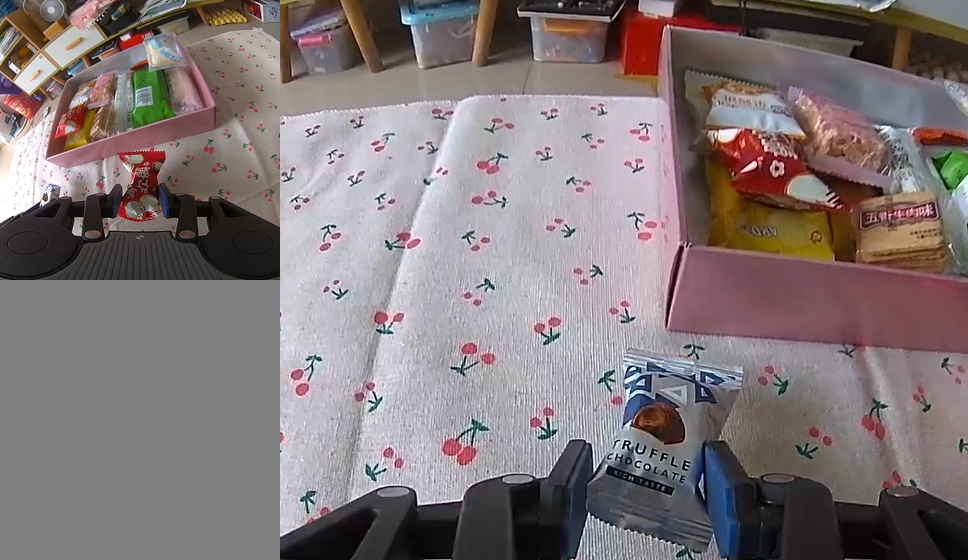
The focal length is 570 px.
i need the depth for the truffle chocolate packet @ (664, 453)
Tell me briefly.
Looks like 14.5 cm.
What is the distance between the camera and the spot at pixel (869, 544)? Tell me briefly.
Close to 8.6 cm.
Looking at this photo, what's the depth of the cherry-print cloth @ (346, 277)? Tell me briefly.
Close to 23.1 cm.
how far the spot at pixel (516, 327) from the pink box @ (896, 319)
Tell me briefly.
Looks like 15.1 cm.
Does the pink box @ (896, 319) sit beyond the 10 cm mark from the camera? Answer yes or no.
yes
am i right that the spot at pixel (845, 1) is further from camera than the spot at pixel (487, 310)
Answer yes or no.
yes
